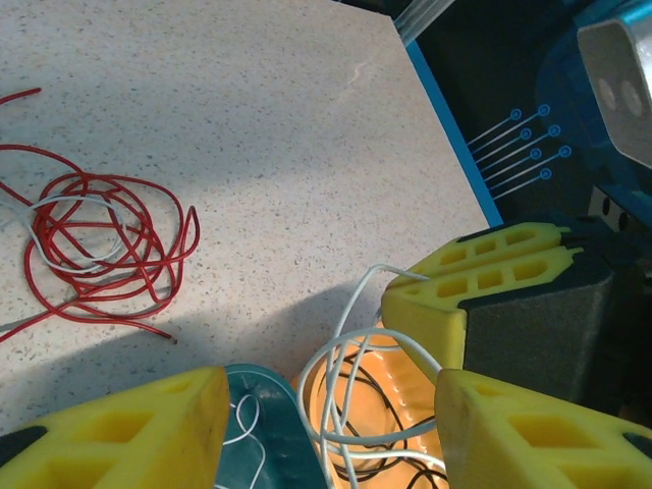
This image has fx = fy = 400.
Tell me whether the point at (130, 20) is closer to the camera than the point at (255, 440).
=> no
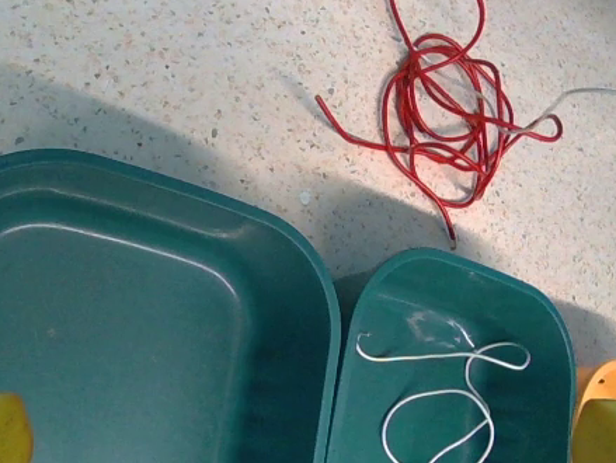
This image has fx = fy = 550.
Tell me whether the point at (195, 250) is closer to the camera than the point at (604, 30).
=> yes
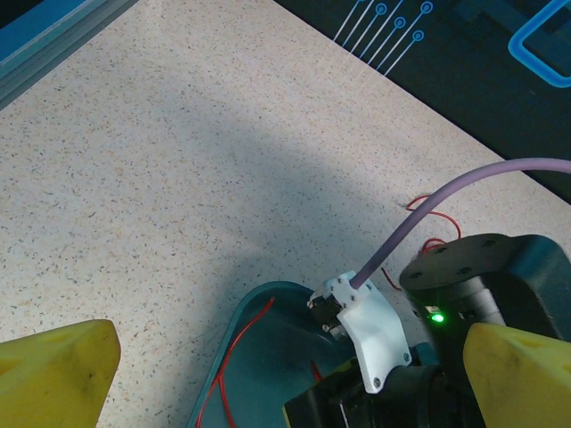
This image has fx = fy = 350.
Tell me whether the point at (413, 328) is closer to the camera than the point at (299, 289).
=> no
